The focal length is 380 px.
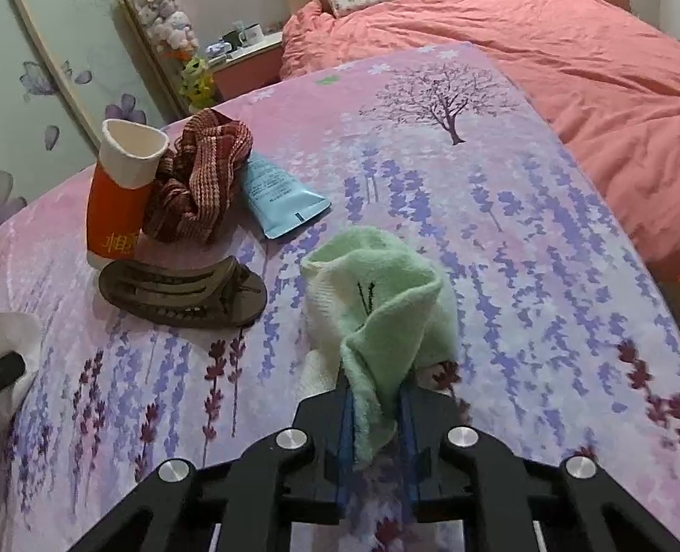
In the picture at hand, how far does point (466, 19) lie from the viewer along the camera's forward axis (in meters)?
1.110

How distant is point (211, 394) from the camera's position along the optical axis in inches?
5.86

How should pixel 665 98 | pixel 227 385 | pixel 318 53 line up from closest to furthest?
pixel 227 385, pixel 665 98, pixel 318 53

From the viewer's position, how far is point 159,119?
1.858m

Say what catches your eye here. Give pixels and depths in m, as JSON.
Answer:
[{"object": "brown knitted scarf", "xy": [198, 183], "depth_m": 0.185}, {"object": "brown sandal", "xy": [179, 295], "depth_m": 0.175}, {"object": "blue tube", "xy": [279, 195], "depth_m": 0.199}, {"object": "orange paper cup", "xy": [120, 201], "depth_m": 0.181}, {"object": "bed", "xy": [628, 83], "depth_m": 0.623}]

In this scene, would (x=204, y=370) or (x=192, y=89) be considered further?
(x=192, y=89)

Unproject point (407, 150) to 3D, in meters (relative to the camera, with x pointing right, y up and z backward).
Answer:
(0.038, 0.073, -0.212)

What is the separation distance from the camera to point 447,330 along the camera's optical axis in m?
0.125

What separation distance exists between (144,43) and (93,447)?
7.414 feet

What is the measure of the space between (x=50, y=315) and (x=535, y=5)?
1697 millimetres

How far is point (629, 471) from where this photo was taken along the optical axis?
0.082 meters

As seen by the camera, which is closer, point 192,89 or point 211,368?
point 211,368

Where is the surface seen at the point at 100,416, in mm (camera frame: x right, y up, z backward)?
(-123, -70, -158)

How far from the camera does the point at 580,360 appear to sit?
0.111 metres

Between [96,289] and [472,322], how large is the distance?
234 millimetres

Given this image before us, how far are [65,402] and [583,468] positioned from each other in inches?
9.36

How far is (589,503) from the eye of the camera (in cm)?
5.0

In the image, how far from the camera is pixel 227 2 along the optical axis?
161.2 cm
